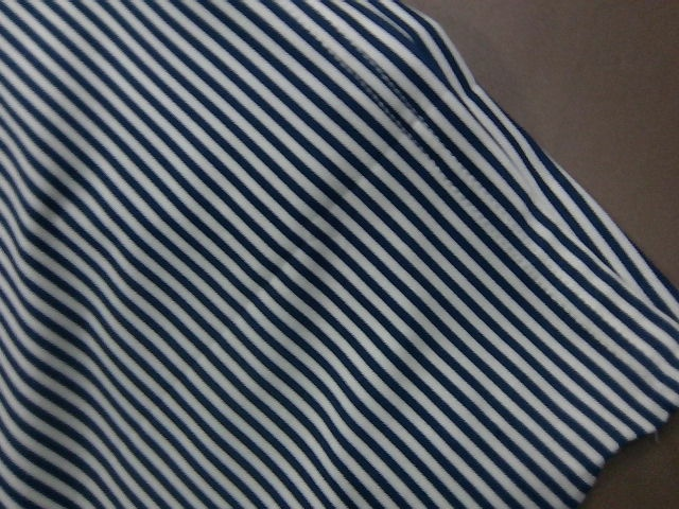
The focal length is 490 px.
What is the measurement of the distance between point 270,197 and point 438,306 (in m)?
0.071

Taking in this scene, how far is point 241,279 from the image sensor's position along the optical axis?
0.587 ft

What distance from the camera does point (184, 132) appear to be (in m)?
0.177

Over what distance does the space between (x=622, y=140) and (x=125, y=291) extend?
0.183 metres

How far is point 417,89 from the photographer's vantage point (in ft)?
0.551

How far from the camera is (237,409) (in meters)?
0.179

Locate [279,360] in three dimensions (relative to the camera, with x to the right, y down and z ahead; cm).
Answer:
(-2.2, 3.9, 17.7)

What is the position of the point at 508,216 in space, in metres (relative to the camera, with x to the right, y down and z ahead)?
(0.058, -0.012, 0.170)

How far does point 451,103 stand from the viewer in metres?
0.168

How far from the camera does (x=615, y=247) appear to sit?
0.548 ft

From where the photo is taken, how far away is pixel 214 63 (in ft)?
0.577

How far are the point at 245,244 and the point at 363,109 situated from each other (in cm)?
6.3

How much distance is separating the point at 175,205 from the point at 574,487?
171 mm

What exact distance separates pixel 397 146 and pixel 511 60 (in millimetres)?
48

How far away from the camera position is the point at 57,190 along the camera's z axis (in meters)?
0.179

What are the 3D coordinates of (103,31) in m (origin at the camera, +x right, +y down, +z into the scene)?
(-0.086, -0.081, 0.178)

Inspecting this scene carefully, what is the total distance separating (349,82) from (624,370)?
0.450 ft

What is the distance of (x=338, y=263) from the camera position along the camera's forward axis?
0.177 metres
